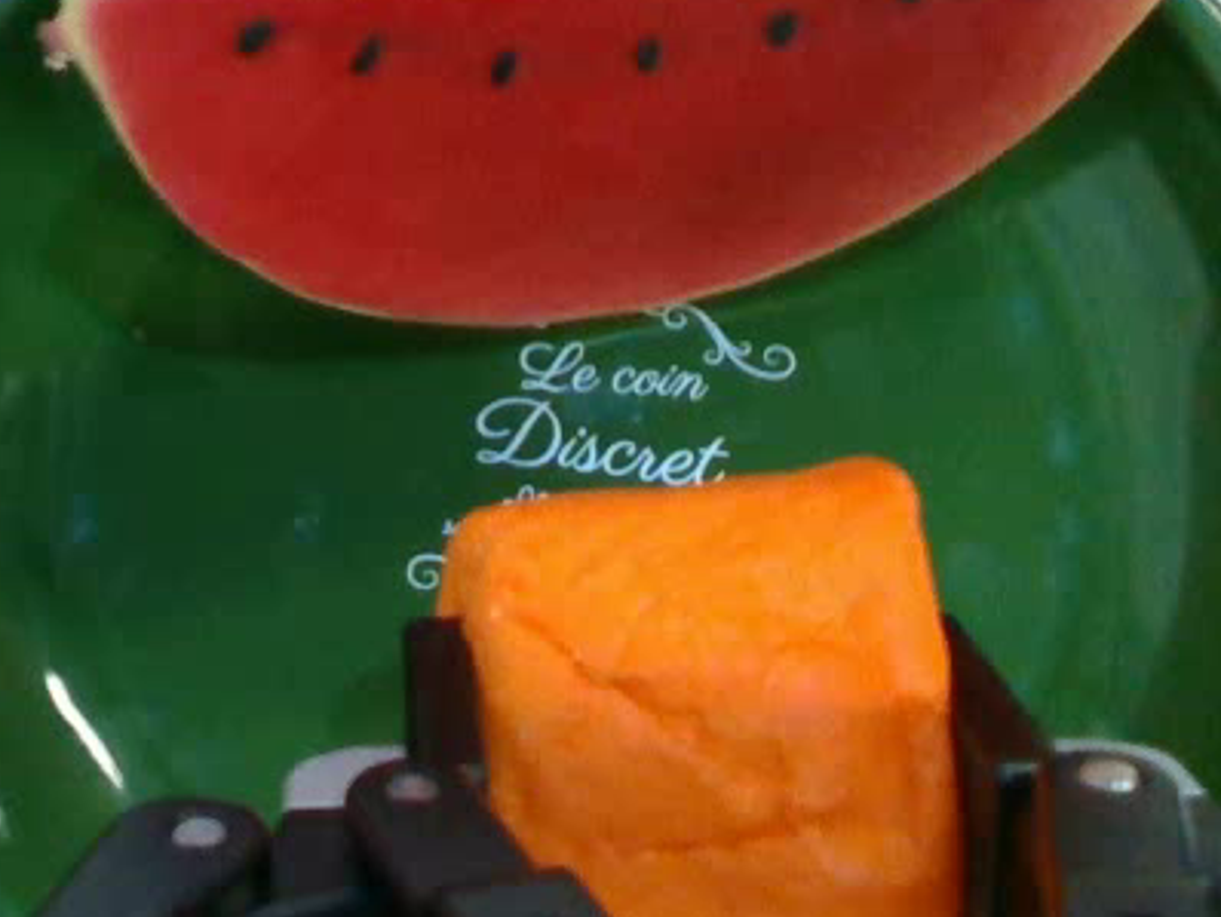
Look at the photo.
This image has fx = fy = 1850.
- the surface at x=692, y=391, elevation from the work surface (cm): 0
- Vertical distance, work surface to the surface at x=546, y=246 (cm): 3
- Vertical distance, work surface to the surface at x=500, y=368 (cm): 0
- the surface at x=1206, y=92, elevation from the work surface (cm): 3
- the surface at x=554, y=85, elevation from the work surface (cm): 6
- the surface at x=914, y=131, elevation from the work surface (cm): 4
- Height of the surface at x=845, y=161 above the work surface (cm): 3
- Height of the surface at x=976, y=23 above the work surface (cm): 6
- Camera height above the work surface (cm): 29
